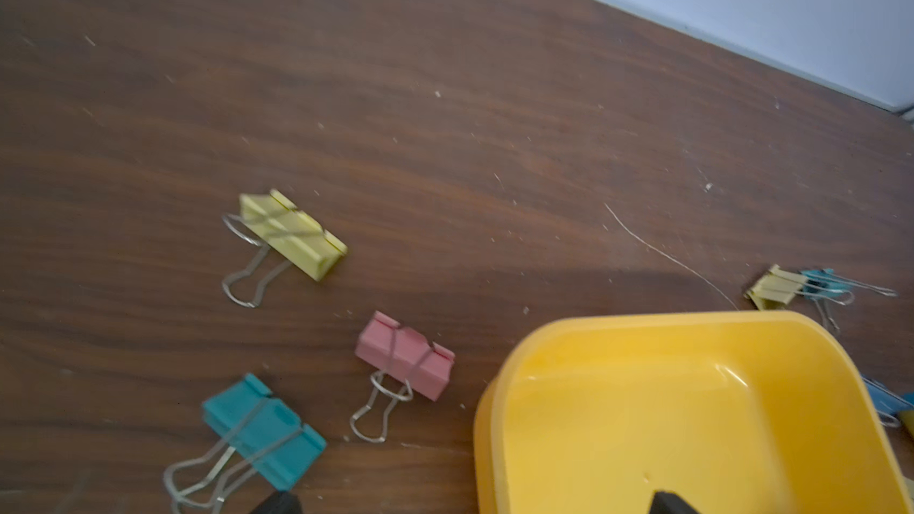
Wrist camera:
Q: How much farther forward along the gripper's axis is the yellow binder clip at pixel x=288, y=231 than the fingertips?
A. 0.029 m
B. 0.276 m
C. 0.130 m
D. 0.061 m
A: C.
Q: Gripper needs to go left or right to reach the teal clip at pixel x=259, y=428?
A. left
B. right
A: A.
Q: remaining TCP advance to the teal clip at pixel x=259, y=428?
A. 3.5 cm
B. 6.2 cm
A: B.
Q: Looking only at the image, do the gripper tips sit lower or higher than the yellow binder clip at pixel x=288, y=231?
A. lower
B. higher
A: A.
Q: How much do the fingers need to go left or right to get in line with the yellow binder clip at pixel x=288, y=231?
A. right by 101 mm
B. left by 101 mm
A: B.
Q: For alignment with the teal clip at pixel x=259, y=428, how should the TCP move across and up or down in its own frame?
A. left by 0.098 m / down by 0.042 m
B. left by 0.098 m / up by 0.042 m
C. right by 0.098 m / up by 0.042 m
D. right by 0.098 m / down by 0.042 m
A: A.
